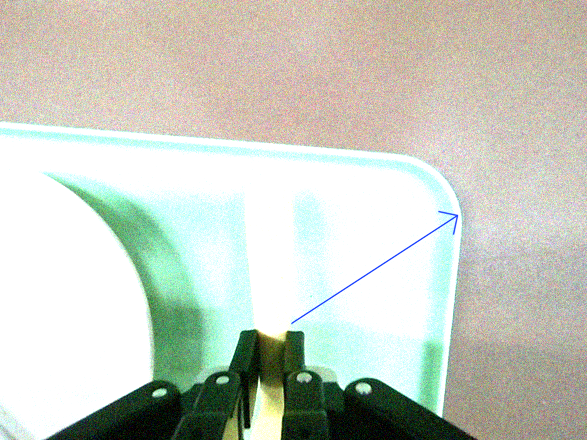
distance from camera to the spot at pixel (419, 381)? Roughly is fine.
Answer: 185mm, roughly.
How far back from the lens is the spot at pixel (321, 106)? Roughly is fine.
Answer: About 193mm.
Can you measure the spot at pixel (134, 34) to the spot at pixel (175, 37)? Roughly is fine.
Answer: roughly 25mm
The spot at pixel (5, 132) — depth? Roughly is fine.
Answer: That's 199mm.
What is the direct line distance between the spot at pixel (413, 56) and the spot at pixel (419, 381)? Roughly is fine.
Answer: Just about 173mm.
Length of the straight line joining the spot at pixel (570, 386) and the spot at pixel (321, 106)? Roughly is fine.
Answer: Looks like 194mm.
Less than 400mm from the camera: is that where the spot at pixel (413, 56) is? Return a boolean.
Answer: True
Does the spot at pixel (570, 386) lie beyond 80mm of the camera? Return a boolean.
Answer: True
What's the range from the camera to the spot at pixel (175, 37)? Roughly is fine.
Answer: 201mm or so.
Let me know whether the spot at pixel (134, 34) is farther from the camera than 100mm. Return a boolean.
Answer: True
